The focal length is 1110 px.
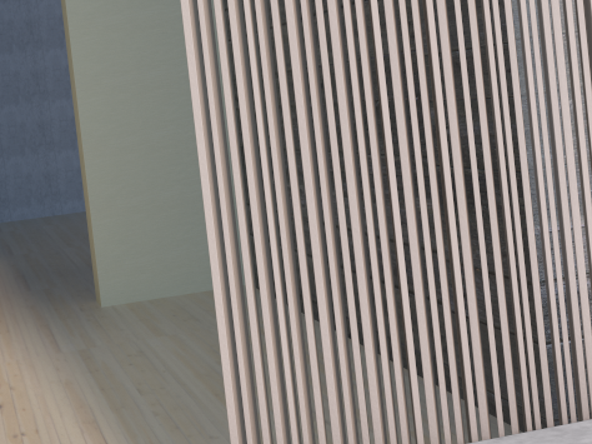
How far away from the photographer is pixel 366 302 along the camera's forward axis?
227cm

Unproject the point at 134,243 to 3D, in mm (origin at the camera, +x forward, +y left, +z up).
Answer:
(5684, 834, -110)

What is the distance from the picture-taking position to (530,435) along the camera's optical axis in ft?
7.73

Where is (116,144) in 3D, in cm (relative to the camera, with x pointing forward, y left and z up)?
(561, 92, 40)

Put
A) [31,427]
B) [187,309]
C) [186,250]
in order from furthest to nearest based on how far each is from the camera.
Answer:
[186,250]
[187,309]
[31,427]

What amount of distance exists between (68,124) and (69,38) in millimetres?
5293

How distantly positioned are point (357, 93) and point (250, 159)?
0.26 meters

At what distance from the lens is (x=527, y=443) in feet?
7.58

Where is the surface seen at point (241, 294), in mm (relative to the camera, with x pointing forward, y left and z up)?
(2227, 110, -144)

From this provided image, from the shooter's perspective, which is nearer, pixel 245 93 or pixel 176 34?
pixel 245 93

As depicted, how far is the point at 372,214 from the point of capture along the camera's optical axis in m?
2.28

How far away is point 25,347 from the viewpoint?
4.89 m

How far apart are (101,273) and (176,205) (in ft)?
1.70

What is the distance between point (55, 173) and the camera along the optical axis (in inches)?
421

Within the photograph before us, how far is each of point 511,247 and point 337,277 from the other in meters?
0.38

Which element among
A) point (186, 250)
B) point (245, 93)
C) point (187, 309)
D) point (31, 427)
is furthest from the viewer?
point (186, 250)

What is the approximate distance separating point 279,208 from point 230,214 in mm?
97

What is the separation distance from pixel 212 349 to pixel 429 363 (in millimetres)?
2281

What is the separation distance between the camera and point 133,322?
17.1 ft

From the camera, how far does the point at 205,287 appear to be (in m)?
5.82

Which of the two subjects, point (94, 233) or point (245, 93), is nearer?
point (245, 93)

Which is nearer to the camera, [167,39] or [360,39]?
[360,39]

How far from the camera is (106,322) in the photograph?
5.27m
